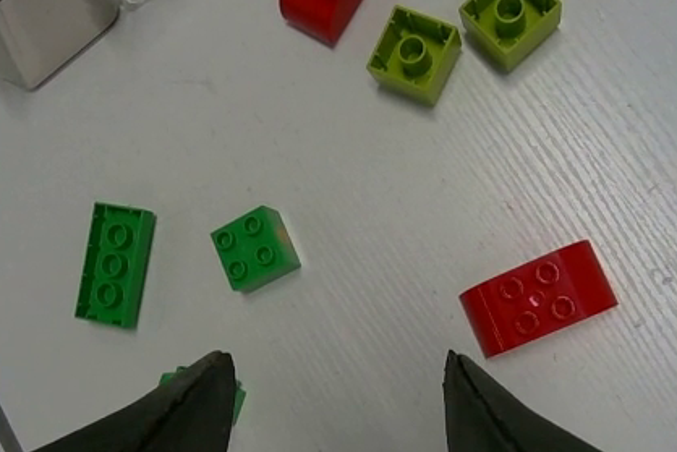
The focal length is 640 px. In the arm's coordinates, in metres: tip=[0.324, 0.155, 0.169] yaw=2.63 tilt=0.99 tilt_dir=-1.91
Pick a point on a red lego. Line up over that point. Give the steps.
Red lego: at (538, 297)
Where the gripper would land: (435, 359)
Error right in the picture ≈ 0.047 m
Error up in the picture ≈ 0.026 m
Picture right, in the arm's axes = (cos(yaw), sin(yaw)) = (cos(2.63), sin(2.63)) = (-0.872, 0.490)
Picture up, in the arm's axes = (-sin(yaw), cos(yaw)) = (-0.490, -0.872)
Move = error right * picture right + error up * picture up = 0.047 * (-0.872, 0.490) + 0.026 * (-0.490, -0.872) = (-0.054, 0.000) m
Target = tip + move = (0.324, 0.155) + (-0.054, 0.000) = (0.270, 0.155) m
Distance to move = sqrt((-0.054)^2 + 0.000^2) = 0.054 m
Lined up to begin with (within 0.02 m)? 0.054 >= 0.02, so no
